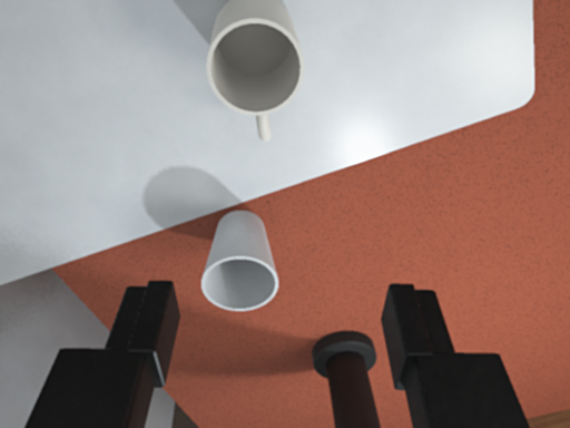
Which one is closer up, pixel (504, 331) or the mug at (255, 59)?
mug at (255, 59)
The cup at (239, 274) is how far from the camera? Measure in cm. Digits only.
48.6
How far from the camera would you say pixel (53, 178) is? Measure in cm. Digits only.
45.0
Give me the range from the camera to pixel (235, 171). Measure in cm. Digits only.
45.9
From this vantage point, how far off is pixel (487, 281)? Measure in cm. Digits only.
58.3
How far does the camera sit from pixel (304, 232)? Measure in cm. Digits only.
51.4
